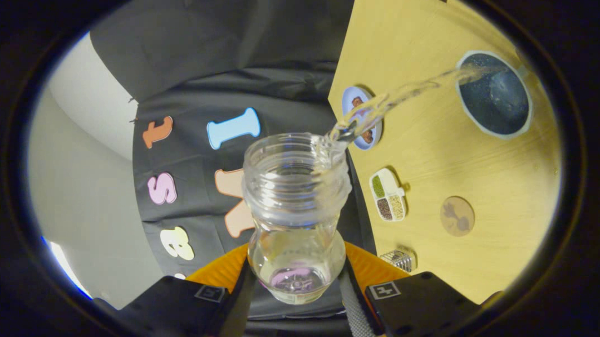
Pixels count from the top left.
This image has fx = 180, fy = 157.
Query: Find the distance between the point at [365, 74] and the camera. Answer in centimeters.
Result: 41.0 centimeters
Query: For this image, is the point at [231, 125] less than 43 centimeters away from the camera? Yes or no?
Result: no
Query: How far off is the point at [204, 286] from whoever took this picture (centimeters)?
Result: 6.5 centimeters
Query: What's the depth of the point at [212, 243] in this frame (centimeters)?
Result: 76.5 centimeters
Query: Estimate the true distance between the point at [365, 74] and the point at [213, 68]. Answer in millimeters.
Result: 919 millimeters
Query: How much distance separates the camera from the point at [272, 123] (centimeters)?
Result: 86.9 centimeters
